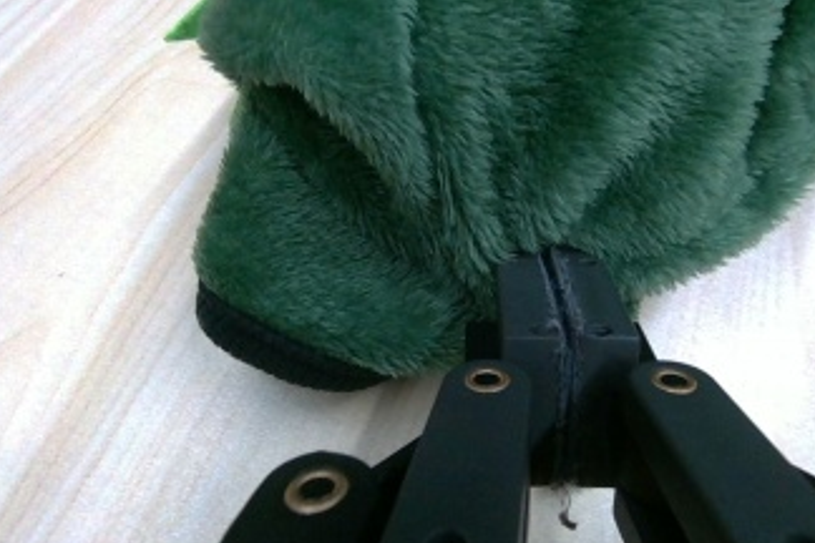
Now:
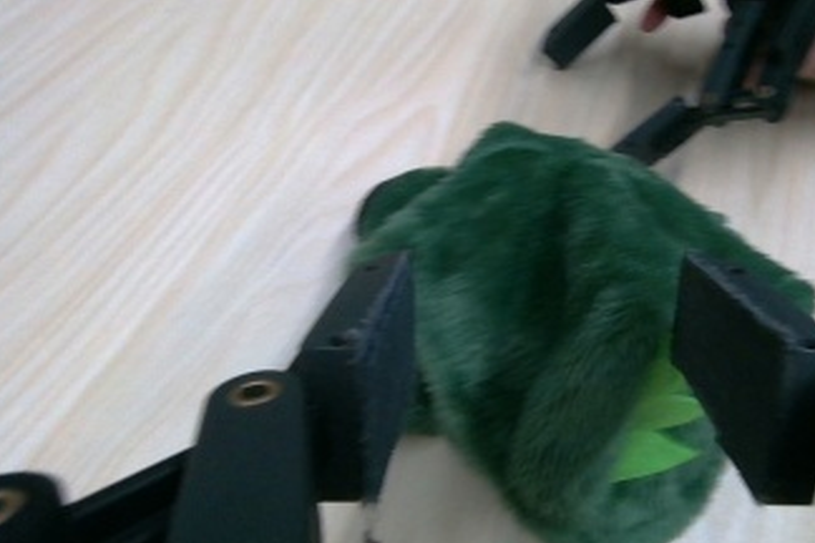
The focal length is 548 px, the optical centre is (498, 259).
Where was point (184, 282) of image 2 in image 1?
[61, 39]
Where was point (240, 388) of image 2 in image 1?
on the gripper
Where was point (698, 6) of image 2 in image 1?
out of view
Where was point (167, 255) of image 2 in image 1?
[38, 5]
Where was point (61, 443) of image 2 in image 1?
out of view
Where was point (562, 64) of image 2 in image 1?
out of view
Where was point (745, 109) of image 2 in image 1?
moved
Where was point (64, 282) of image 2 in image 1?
out of view
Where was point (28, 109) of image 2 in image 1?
out of view
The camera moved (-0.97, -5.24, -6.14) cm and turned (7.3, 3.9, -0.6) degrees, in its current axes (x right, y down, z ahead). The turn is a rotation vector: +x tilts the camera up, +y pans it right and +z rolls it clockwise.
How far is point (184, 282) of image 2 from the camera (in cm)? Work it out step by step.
In image 1: (61, 39)
Lens distortion: small
Without the rotation = (61, 39) rotated by (-7.3, -3.9, 0.6) degrees = (20, 102)
Shift in y = 102 − 282 = -180 px
Pixels from centre = 102 − 259 = -157 px
Depth = (focal length × move down − pixels from centre × move ahead) / shift = (548 × (-5.24) − (-157) × (-6.14)) / (-180) = (-2871.52 − 963.98) / (-180) = -3835.5 / (-180) = 21.3 cm
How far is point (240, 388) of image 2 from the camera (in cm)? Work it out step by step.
In image 1: it moves with the camera, so can't triangulate
Depth by eye ≈ 6.9 cm
